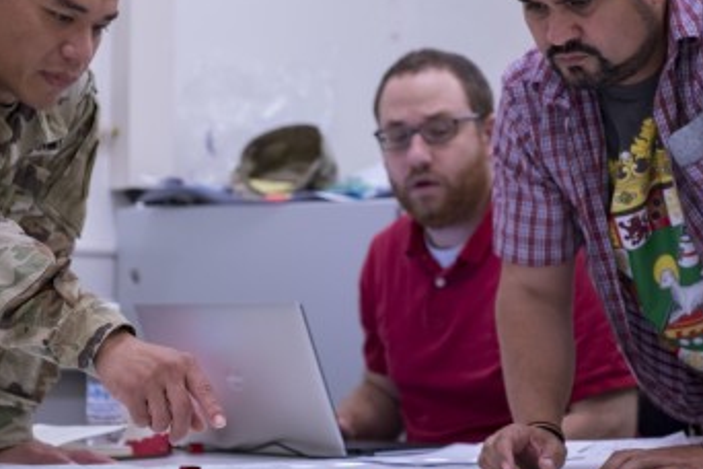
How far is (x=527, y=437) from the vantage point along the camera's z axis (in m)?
1.93

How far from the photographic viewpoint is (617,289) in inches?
81.1

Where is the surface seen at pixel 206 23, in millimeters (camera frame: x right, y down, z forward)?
(-362, -527, 3979)

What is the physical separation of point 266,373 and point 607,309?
1.78ft

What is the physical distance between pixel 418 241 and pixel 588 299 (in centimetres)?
37

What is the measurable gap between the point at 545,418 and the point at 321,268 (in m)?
1.45

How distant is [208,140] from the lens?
389 centimetres

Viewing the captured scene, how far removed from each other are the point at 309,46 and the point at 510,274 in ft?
7.00

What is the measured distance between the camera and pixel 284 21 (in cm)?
412

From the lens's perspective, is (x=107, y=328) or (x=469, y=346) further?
(x=469, y=346)

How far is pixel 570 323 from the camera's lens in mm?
2131

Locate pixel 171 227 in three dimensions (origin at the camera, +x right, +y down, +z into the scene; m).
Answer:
(-0.42, -0.02, 3.69)

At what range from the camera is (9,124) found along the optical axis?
87.4 inches

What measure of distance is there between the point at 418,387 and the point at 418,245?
10.5 inches

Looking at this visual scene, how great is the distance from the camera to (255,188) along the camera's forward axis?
3.61 metres

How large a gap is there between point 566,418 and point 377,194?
986mm

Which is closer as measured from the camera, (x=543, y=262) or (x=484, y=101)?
(x=543, y=262)

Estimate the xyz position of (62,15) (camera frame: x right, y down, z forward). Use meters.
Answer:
(-0.38, -0.29, 2.12)

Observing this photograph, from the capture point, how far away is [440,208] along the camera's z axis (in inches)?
114

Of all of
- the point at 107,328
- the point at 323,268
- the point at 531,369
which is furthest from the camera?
the point at 323,268

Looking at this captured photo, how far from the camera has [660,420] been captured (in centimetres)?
283

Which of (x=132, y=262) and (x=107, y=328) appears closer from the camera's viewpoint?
(x=107, y=328)

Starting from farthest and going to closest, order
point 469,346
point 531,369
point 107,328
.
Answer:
point 469,346, point 531,369, point 107,328
